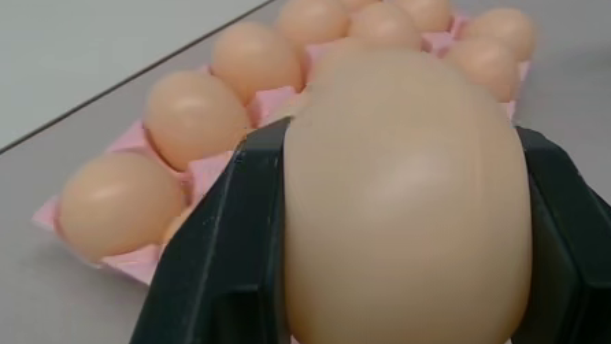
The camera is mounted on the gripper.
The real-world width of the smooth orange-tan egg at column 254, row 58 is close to 0.038 m.
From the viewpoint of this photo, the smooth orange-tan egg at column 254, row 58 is 0.239 m away.
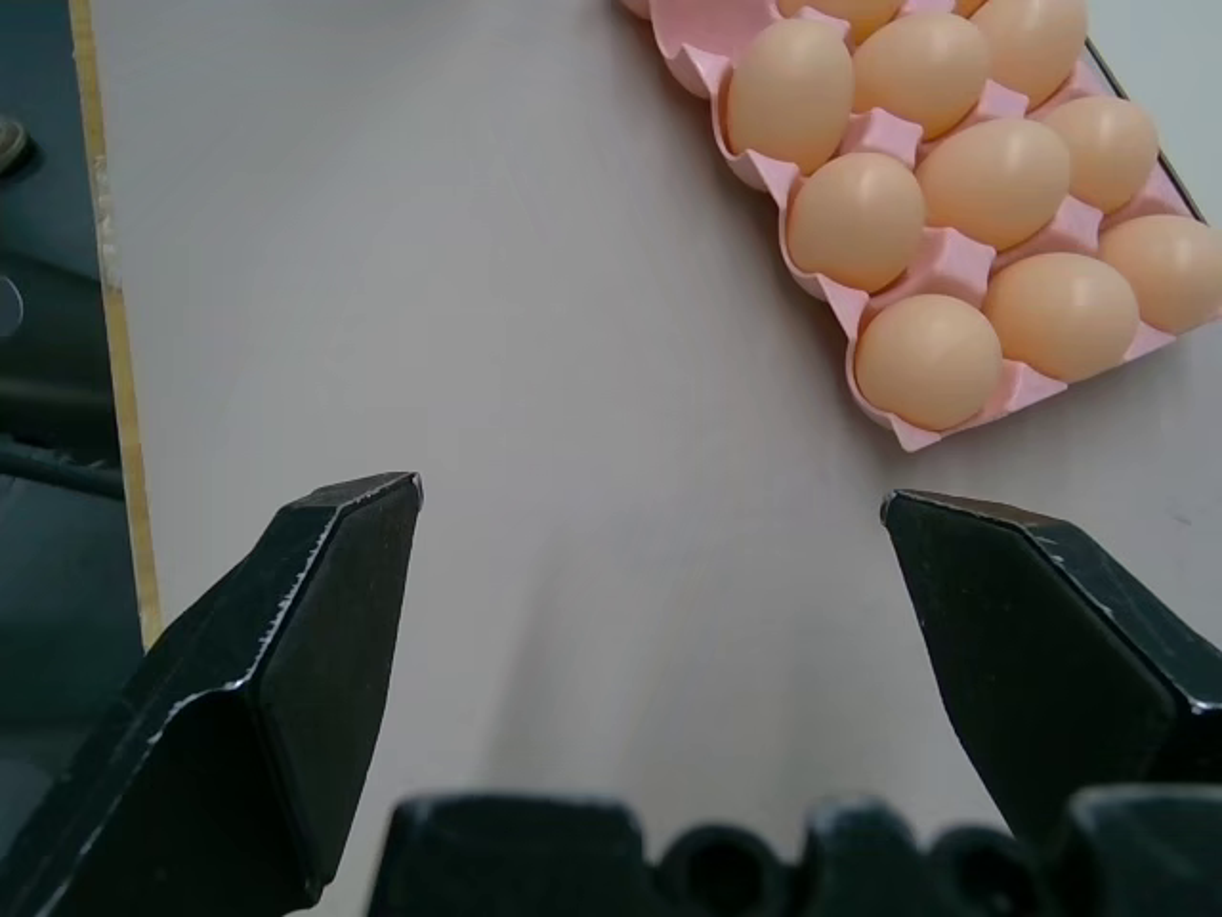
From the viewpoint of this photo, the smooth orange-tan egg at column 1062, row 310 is 0.213 m away.
